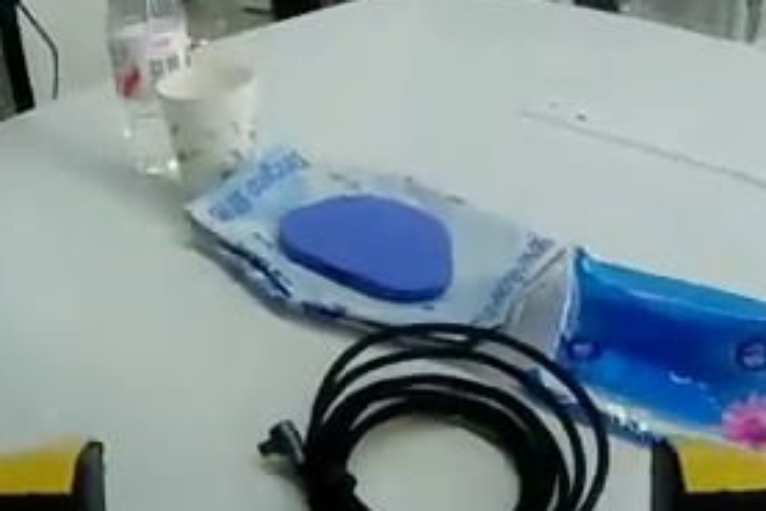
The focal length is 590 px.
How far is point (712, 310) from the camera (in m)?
0.236
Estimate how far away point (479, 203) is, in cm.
40.1
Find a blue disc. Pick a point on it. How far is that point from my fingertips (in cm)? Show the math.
Where the fingertips would meet: at (426, 437), depth ≈ 12.8 cm
Blue disc: at (383, 249), depth ≈ 33.2 cm
Forward = object depth − fingertip depth = 33.2 − 12.8 = 20.4 cm
Right of the fingertips ≈ -0.8 cm
Down from the fingertips ≈ -2.6 cm
Distance = √(forward² + right² + down²) = √(20.4² + (-0.8)² + (-2.6)²) = 20.6 cm
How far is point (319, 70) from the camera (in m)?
0.654
